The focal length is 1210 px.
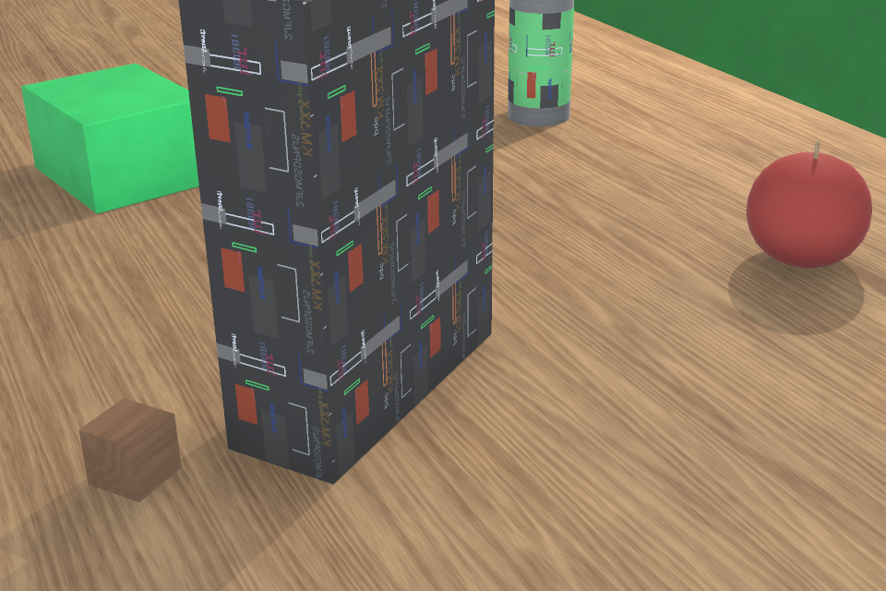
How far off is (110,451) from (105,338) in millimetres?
148

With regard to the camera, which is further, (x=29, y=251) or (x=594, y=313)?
(x=29, y=251)

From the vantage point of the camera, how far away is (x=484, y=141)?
597 millimetres

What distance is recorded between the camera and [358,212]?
0.506 metres

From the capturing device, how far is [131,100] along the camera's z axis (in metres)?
0.824

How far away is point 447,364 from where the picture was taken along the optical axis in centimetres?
61.5

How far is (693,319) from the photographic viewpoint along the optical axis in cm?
67.0

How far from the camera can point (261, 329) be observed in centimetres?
51.9

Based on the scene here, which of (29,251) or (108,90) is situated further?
(108,90)

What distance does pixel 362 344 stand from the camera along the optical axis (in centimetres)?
53.3

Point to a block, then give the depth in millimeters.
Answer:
[130, 449], 516 millimeters

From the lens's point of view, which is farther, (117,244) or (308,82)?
(117,244)

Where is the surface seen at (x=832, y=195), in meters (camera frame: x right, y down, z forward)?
(0.221, -0.057, 0.686)

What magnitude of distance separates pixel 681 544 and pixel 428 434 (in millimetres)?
133

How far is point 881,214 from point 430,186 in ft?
1.240

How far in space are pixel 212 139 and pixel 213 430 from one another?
0.156m

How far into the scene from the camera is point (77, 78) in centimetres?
86.9

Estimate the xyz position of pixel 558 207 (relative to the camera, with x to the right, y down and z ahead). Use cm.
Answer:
(7.8, -5.9, 81.2)
